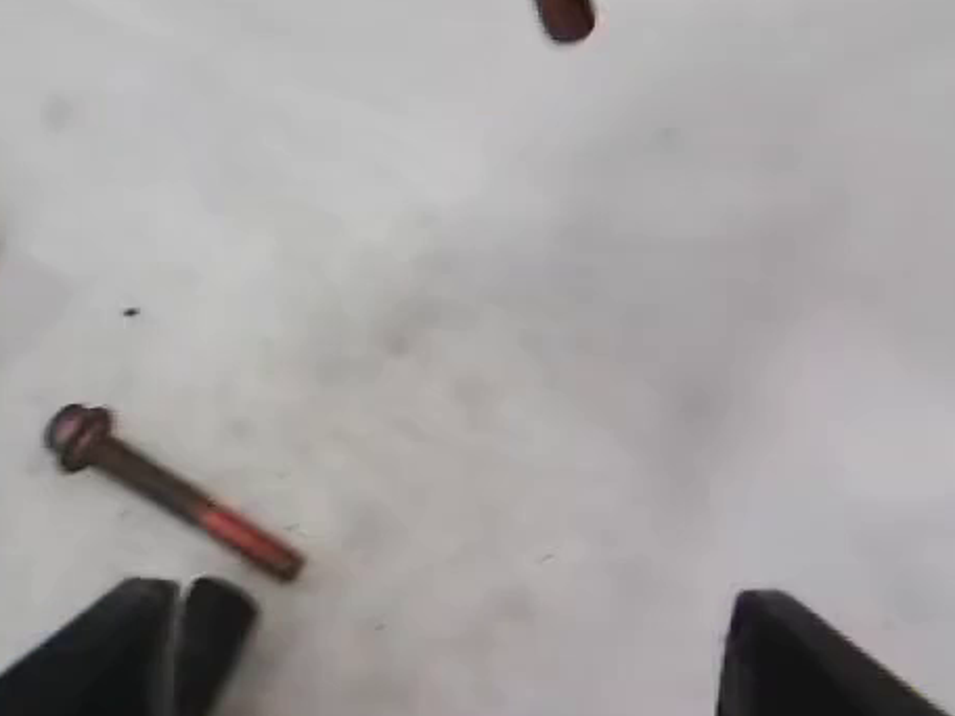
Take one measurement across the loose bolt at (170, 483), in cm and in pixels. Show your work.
Physical size: about 7.3 cm
Edge pixels: (49, 421), (297, 548)
Size in pixels = sqrt((297 - 49)^2 + (548 - 421)^2) = 279 px
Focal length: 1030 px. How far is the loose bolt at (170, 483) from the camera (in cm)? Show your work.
Distance = focal length * physical size / size in pixels = 1030 * 7.3 / 279 = 26.9 cm
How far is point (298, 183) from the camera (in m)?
0.359
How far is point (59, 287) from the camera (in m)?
0.314
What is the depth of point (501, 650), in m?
0.259
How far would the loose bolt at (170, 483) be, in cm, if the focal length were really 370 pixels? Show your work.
Distance = focal length * physical size / size in pixels = 370 * 7.3 / 279 = 9.7 cm
